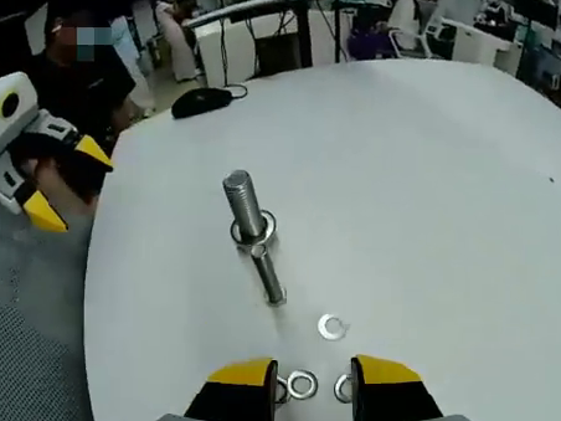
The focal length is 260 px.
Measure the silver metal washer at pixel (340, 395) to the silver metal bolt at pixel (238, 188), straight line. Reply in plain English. Straight line: 14.5 cm.
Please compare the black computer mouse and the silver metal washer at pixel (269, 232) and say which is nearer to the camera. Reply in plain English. That's the silver metal washer.
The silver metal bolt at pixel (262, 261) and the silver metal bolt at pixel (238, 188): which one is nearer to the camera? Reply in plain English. The silver metal bolt at pixel (262, 261), I think.
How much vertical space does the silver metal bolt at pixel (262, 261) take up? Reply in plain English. Its top is 6.1 cm up.
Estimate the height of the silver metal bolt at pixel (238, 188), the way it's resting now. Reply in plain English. Its top is 6.8 cm up.
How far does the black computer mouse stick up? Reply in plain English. It stands 3.3 cm high.
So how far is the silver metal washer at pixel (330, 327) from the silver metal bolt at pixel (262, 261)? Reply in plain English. About 7.0 cm apart.
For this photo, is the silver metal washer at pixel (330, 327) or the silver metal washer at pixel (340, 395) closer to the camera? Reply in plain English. The silver metal washer at pixel (340, 395) is closest.
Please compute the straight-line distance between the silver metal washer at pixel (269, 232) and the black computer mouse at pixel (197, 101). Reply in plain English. Roughly 33.0 cm in a straight line.
